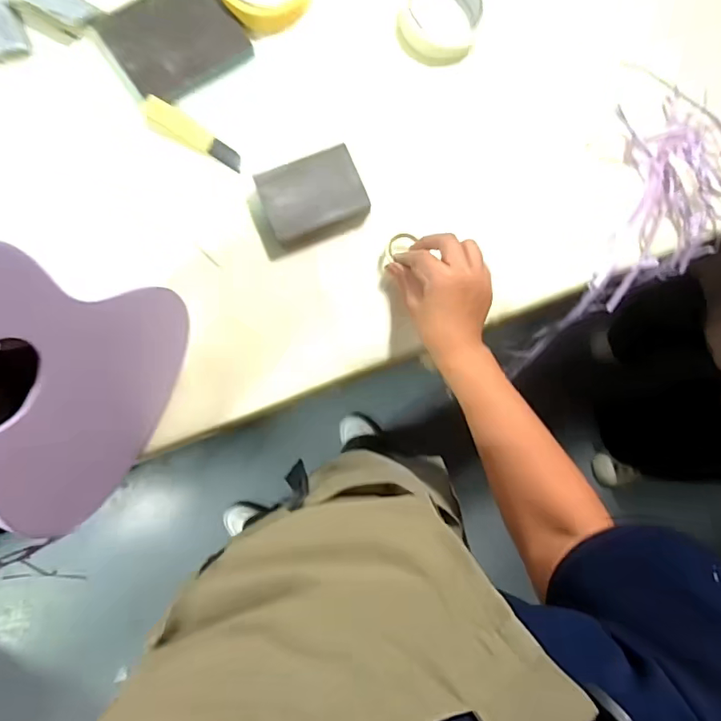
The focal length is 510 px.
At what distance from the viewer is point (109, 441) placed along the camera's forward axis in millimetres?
418

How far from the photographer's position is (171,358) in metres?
0.461

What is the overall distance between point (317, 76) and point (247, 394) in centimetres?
34.5

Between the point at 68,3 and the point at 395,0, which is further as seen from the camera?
the point at 395,0

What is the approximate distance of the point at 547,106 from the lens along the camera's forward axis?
1.875ft

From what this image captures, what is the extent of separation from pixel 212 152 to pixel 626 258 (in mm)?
443

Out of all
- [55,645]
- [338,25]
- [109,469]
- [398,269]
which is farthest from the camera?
[55,645]

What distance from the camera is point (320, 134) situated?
1.799 ft

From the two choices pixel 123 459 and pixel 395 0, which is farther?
pixel 395 0

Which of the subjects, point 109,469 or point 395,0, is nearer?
point 109,469

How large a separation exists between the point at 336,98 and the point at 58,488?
0.453 meters

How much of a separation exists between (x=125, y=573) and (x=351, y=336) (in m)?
1.042

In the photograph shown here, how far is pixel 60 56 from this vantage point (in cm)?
51.7

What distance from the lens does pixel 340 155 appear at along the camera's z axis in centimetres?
49.9

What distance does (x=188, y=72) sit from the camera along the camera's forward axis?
1.682 ft

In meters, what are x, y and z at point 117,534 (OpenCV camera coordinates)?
(-0.551, 0.400, 1.209)

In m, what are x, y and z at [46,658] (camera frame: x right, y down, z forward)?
(-0.704, 0.673, 1.200)

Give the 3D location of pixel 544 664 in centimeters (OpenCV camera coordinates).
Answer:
(6.2, 10.1, 16.3)

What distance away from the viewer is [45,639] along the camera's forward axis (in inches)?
47.07

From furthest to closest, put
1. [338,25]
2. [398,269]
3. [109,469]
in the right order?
1. [338,25]
2. [398,269]
3. [109,469]

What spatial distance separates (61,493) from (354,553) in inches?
9.84

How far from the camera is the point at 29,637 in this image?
118.1cm

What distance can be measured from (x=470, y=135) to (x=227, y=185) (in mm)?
274
